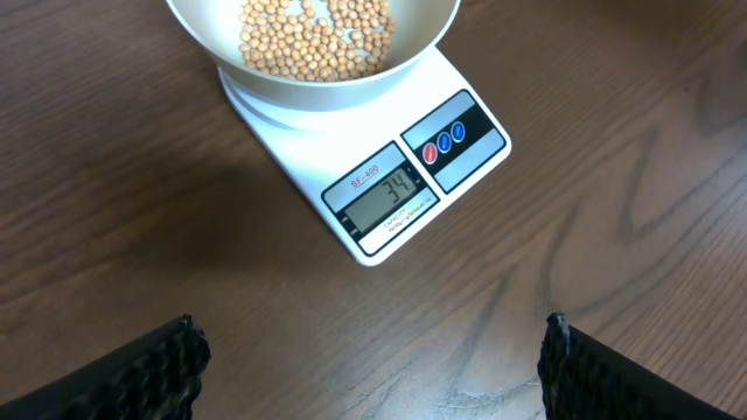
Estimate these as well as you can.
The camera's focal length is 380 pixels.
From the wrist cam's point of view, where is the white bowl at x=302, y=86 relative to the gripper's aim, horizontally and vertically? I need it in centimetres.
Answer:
Needs 3.7 cm to the left and 4.4 cm up to point at the white bowl at x=302, y=86.
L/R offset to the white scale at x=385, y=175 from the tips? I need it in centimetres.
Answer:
0.7 cm to the right or so.
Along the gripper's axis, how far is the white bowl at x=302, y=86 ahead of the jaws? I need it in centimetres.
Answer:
Around 12.9 cm forward.
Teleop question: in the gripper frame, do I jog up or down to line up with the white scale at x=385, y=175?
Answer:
For pointing at the white scale at x=385, y=175, the required vertical shift in the gripper frame is down.
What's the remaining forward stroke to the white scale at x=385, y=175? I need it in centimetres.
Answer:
18.4 cm more.
